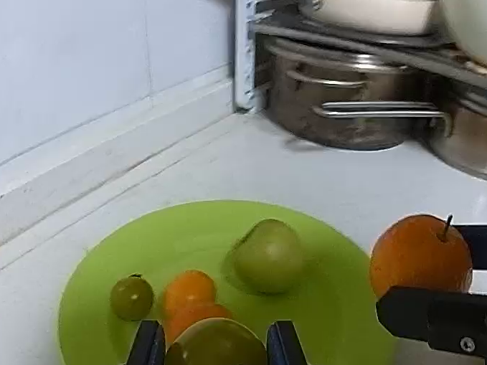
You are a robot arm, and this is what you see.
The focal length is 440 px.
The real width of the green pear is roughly 4.8cm.
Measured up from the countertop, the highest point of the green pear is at 5.1cm.
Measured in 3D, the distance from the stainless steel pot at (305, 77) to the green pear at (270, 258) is 23.8cm.
